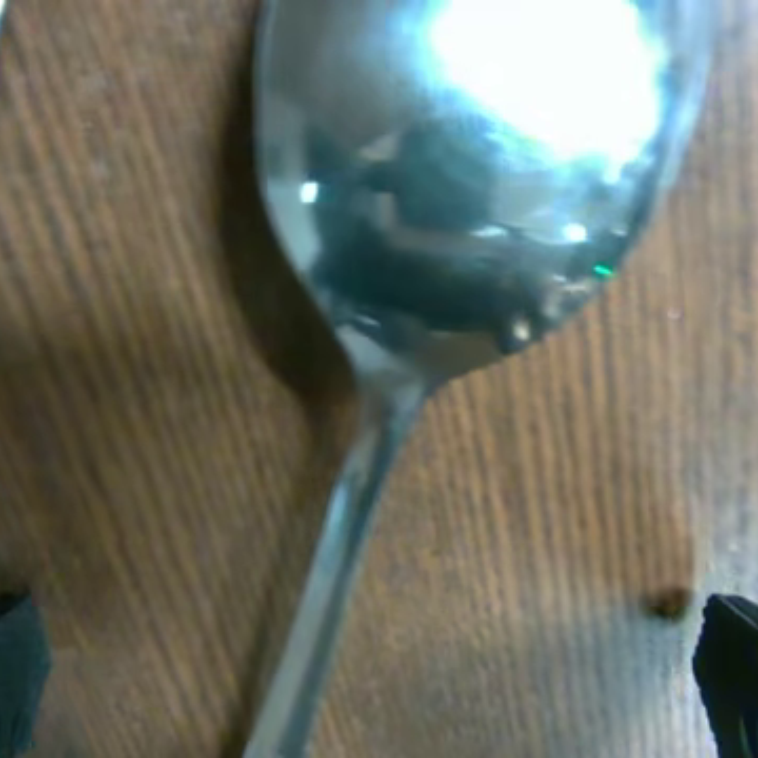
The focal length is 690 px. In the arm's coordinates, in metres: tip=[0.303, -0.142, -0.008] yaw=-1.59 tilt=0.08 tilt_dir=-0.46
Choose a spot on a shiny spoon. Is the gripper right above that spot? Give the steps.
Shiny spoon: at (474, 190)
Where the gripper would land: (360, 612)
Gap right in the image: about 0.011 m
Gap up in the image: about 0.060 m
Image right, in the arm's axes = (cos(yaw), sin(yaw)) = (cos(-1.59), sin(-1.59)) = (-0.019, -1.000)
Image up, in the arm's axes = (-sin(yaw), cos(yaw)) = (1.000, -0.019)
Move = gap right * image right + gap up * image up = 0.011 * (-0.019, -1.000) + 0.060 * (1.000, -0.019) = (0.060, -0.012) m
Target = tip + move = (0.303, -0.142) + (0.060, -0.012) = (0.363, -0.154) m
Distance to move = sqrt(0.060^2 + (-0.012)^2) = 0.061 m
Lined up (within 0.02 m)? 0.061 >= 0.02, so no
